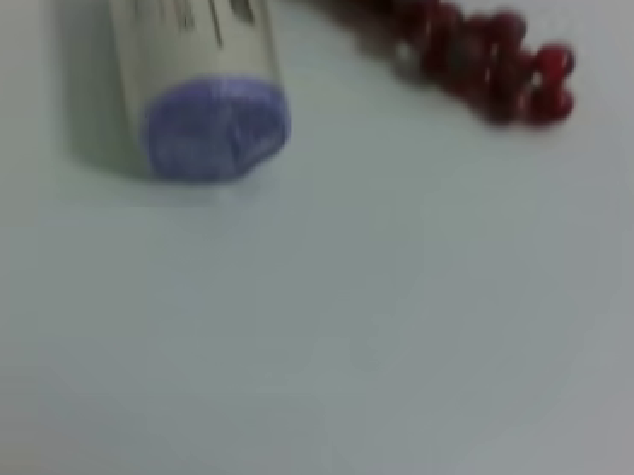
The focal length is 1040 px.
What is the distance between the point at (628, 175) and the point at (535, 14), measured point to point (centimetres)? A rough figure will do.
10
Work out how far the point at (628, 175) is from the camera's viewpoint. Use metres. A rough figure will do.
0.47
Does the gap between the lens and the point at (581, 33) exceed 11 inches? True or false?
true
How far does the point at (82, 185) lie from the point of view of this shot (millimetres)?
421
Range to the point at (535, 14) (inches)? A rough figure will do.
20
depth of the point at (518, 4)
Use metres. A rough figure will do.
0.52
